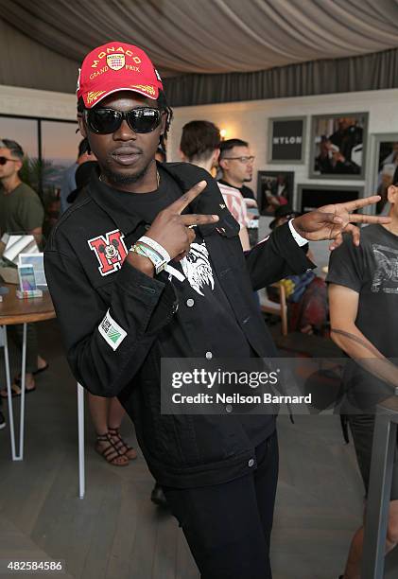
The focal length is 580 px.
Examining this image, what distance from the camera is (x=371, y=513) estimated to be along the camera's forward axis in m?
1.25

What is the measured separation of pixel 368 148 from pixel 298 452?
4.78 m

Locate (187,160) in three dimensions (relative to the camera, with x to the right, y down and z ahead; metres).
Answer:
(-0.07, -0.78, 3.52)

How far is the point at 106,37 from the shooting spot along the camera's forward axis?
8070 millimetres

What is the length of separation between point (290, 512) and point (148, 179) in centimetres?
203

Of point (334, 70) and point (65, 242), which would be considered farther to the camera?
point (334, 70)

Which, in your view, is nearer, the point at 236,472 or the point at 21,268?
the point at 236,472

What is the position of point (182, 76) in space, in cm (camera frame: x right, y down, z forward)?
(-27, -354, 964)

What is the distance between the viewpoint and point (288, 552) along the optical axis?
2492mm

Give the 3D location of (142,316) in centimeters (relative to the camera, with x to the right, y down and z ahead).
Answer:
(-11, 5, 112)

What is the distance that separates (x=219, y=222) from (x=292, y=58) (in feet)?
22.2

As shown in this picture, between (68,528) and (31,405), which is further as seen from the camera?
(31,405)

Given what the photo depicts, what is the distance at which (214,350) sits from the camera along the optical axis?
4.39 feet

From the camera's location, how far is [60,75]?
9430mm

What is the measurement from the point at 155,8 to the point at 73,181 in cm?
385

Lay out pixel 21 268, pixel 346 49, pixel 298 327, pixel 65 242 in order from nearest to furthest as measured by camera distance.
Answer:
pixel 65 242, pixel 21 268, pixel 298 327, pixel 346 49

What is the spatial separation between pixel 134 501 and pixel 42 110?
741 centimetres

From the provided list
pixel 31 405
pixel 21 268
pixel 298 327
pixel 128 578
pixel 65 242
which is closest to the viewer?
pixel 65 242

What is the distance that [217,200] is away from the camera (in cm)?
151

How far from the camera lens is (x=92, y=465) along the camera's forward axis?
3.22 m

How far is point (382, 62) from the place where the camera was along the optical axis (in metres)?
7.12

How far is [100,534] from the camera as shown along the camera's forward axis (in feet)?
8.54

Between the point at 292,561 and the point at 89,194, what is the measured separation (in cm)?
186
